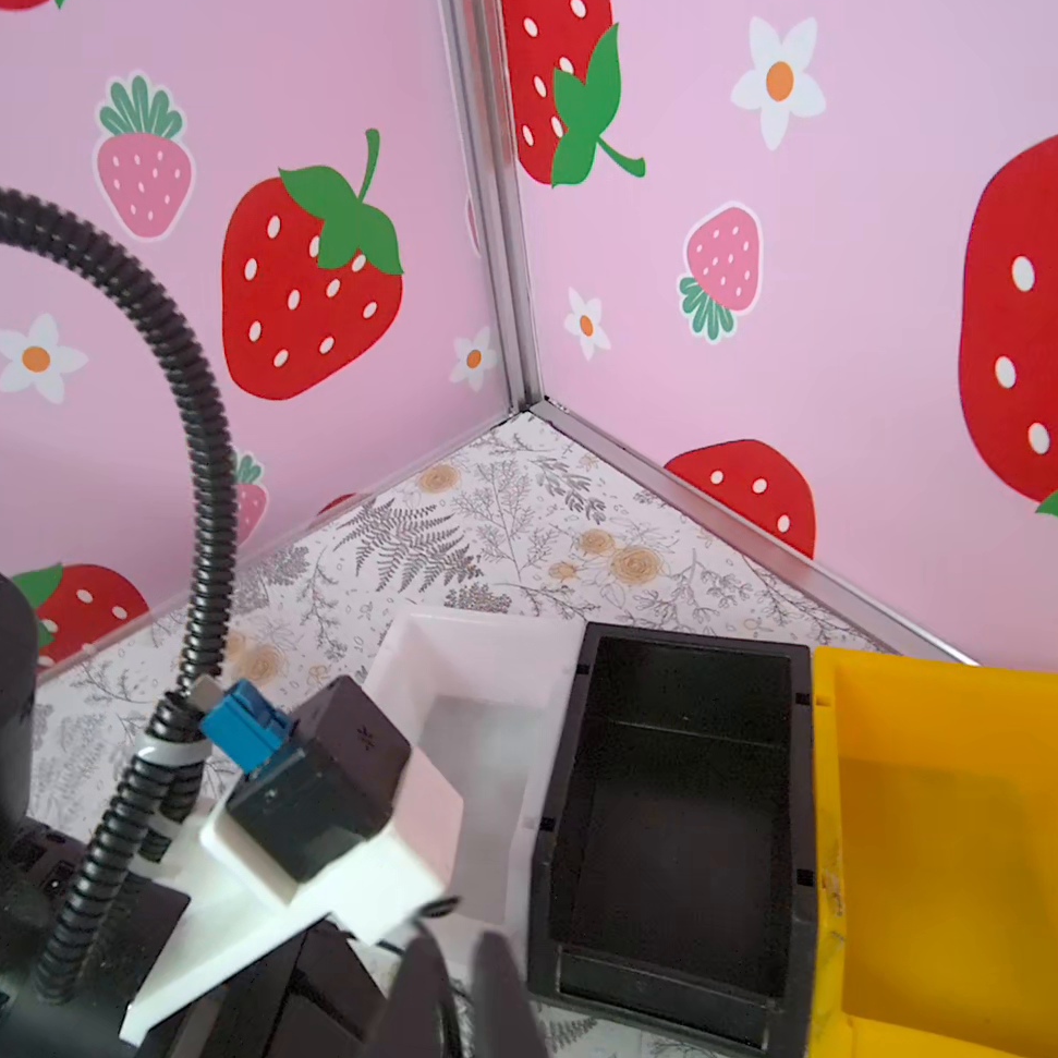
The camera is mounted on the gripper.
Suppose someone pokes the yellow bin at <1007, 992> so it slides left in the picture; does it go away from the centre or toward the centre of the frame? toward the centre
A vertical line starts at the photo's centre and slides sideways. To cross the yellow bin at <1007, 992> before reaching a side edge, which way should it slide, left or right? right
